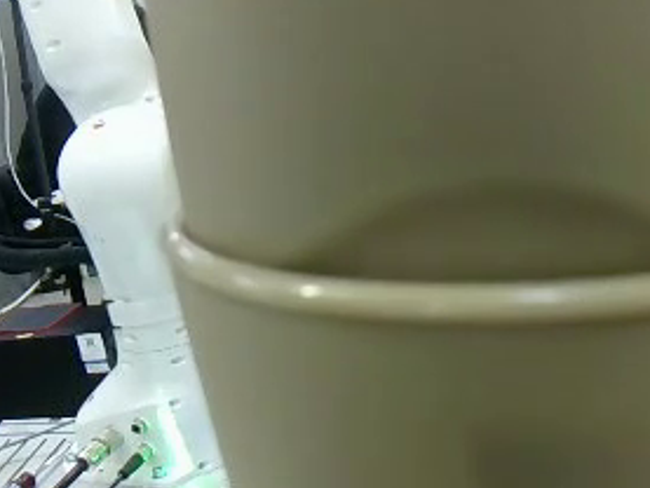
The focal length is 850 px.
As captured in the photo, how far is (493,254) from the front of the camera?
6.0cm

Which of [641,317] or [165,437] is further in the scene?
[165,437]

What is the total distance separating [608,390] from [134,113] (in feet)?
2.58

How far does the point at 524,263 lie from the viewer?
0.06 meters

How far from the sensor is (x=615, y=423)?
0.06 metres

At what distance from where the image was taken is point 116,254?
2.694 ft

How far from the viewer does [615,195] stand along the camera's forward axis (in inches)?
2.22

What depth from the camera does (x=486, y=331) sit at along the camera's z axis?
59mm

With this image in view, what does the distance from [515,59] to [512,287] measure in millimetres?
16

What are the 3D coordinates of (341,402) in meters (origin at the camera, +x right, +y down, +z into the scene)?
(0.001, 0.013, 0.066)

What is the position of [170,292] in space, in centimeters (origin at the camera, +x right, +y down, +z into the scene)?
(-16.0, 4.8, 85.5)

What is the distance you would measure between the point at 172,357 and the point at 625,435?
2.772 ft

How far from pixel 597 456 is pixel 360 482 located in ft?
0.07

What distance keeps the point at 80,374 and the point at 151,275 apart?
1.53 metres

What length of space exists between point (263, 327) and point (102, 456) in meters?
0.86

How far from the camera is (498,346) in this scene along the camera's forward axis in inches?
2.33

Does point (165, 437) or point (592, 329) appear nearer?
point (592, 329)

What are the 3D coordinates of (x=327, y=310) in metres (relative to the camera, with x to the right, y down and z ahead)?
(0.000, 0.005, 0.064)

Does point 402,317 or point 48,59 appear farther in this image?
point 48,59

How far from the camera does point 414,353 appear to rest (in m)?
0.06

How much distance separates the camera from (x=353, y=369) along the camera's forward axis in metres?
0.06
